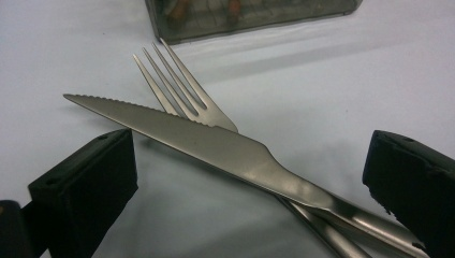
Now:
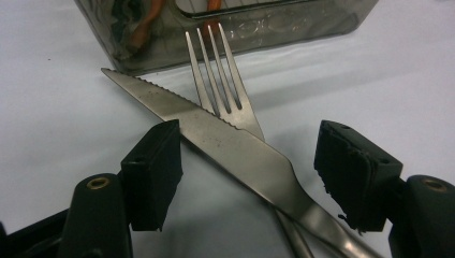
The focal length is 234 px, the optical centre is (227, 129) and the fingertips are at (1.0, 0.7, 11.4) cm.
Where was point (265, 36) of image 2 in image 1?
[278, 13]
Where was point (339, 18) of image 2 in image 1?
[339, 0]
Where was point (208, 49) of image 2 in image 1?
[232, 24]
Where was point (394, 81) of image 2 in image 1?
[391, 49]
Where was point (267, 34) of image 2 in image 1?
[279, 12]
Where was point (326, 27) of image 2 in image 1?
[329, 7]
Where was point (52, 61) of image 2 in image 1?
[105, 35]
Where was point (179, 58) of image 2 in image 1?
[210, 30]
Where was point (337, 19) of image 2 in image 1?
[338, 1]
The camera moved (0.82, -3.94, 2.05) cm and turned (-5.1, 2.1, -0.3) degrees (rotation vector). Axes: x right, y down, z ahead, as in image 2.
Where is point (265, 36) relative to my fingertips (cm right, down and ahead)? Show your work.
Match in image 1: (278, 13)
Lens distortion: small
With the camera's turn undone = (278, 13) rotated by (5.1, -2.1, 0.3) degrees = (272, -13)
Parallax in y = -13 - 36 = -49 px
Pixels from centre = -13 - 129 = -142 px
Depth = (focal length * move down - pixels from centre * move ahead) / parallax = (234 * (-3.94) - (-142) * 2.05) / (-49) = (-921.96 - (-291.1)) / (-49) = -630.86 / (-49) = 12.9 cm
Right of the camera = (x - centre x) * depth / focal length = (265 - 227) * 12.9 / 234 = 2.1 cm
Down from the camera = (y - centre y) * depth / focal length = (36 - 129) * 12.9 / 234 = -5.1 cm
Offset = (right, down, depth) - fingertips = (2.1, -5.1, 12.9) - (1.0, 0.7, 11.4) = (1.1, -5.8, 1.5) cm
Between the fingers? no
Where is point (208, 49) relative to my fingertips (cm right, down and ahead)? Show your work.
Match in image 1: (232, 24)
Lens distortion: small
With the camera's turn undone = (232, 24) rotated by (5.1, -2.1, 0.3) degrees = (224, -2)
Parallax in y = -2 - 49 = -51 px
Pixels from centre = -2 - 129 = -131 px
Depth = (focal length * move down - pixels from centre * move ahead) / parallax = (234 * (-3.94) - (-131) * 2.05) / (-51) = (-921.96 - (-268.55)) / (-51) = -653.41 / (-51) = 12.8 cm
Right of the camera = (x - centre x) * depth / focal length = (208 - 227) * 12.8 / 234 = -1.0 cm
Down from the camera = (y - centre y) * depth / focal length = (49 - 129) * 12.8 / 234 = -4.4 cm
Offset = (right, down, depth) - fingertips = (-1.0, -4.4, 12.8) - (1.0, 0.7, 11.4) = (-2.0, -5.1, 1.4) cm
Between the fingers? no
